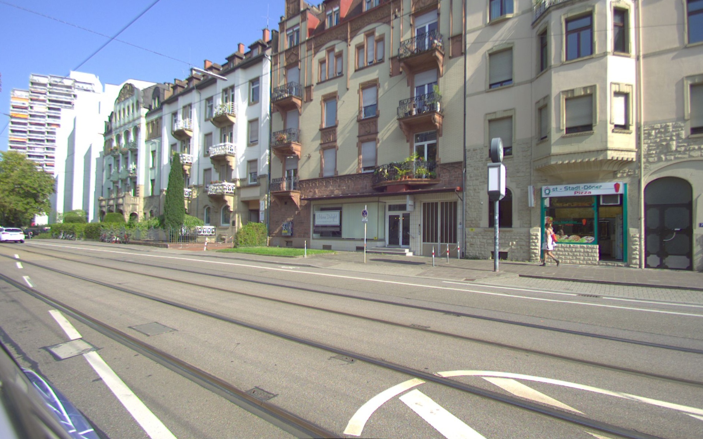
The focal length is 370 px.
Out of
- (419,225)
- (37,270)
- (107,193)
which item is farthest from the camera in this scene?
(107,193)

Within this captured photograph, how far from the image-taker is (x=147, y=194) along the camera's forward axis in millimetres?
44926

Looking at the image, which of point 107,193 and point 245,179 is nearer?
point 245,179

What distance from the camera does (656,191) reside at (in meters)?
14.6

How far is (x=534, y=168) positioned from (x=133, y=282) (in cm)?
1684

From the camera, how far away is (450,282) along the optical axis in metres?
12.8

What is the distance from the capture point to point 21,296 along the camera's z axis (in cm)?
774

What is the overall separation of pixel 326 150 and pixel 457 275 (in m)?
15.2

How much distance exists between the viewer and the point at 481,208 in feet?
61.8

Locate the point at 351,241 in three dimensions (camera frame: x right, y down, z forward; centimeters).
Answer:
(38, 150, 2401)

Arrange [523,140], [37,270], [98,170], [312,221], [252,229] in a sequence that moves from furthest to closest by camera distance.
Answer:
[98,170]
[252,229]
[312,221]
[523,140]
[37,270]

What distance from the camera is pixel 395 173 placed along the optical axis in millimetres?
22166

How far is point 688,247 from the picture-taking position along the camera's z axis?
14.0 meters

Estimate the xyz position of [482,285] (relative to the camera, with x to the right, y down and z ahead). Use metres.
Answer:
(4.56, 2.18, 12.22)

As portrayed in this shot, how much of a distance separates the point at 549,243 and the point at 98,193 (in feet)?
219

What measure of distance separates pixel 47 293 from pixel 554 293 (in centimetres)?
1284

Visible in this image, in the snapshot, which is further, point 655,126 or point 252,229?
point 252,229

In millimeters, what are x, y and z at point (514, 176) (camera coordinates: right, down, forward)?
(8246, -1991, 17825)

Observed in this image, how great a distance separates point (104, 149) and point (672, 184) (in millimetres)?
65159

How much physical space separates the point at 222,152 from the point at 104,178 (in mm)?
32751

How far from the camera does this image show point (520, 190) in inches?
696

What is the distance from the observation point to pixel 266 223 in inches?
1173

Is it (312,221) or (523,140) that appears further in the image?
(312,221)
